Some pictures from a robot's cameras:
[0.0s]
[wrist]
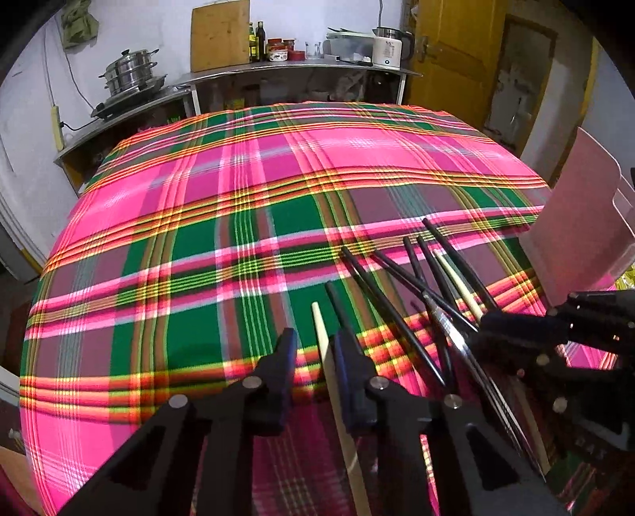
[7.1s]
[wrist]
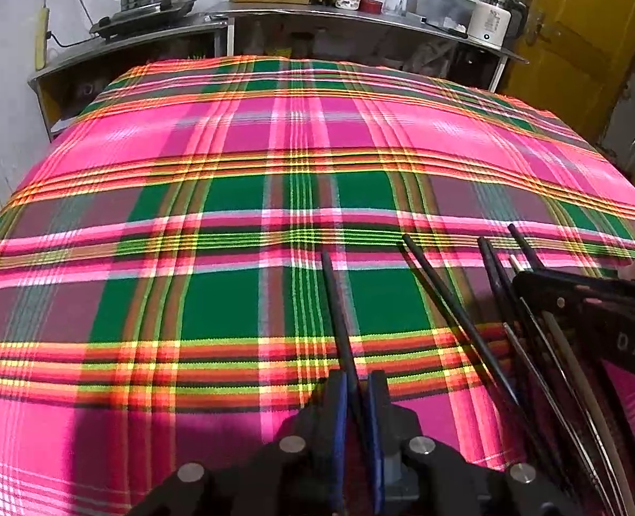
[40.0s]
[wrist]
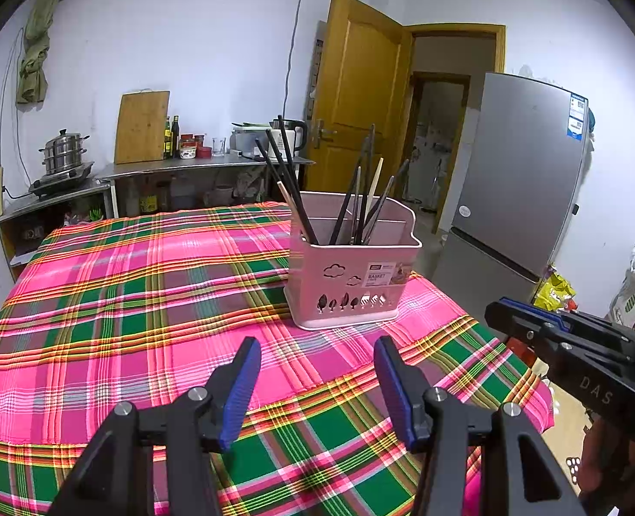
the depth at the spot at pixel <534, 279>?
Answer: ~797 millimetres.
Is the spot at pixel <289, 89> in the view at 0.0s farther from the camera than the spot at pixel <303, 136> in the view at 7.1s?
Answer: Yes.
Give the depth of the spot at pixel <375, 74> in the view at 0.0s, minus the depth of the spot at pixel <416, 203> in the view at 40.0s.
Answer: -2616 millimetres.
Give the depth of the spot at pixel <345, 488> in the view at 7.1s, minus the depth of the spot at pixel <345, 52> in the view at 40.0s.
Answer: -1220 millimetres.
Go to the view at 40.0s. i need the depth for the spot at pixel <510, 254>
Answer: ~876 millimetres.
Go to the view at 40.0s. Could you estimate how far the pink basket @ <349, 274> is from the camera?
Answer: ~290 millimetres.
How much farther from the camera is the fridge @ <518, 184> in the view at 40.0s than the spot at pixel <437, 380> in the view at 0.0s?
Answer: 685 millimetres.
